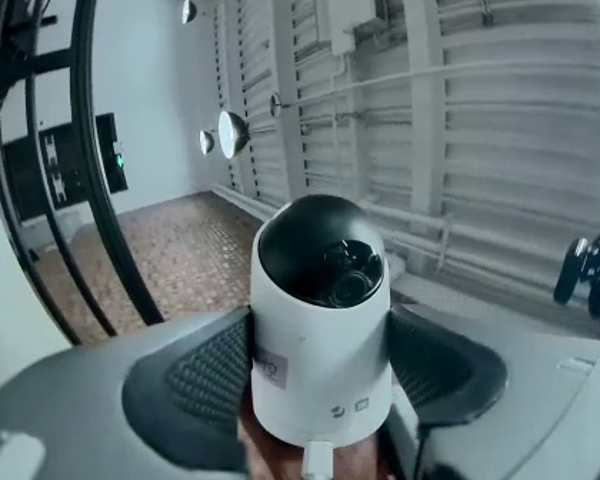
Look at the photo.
Tell me the distance from the viewpoint to the surface at (280, 12). Report lengths in metres. -> 1.85
Tell me the distance from the viewpoint to the surface at (183, 209). Report lengths in metres. -> 4.38
How far into the scene is the surface at (505, 179), counting from the camera in metres? -> 1.10
What's the distance from my viewpoint to the surface at (207, 119) in metres? -> 4.99
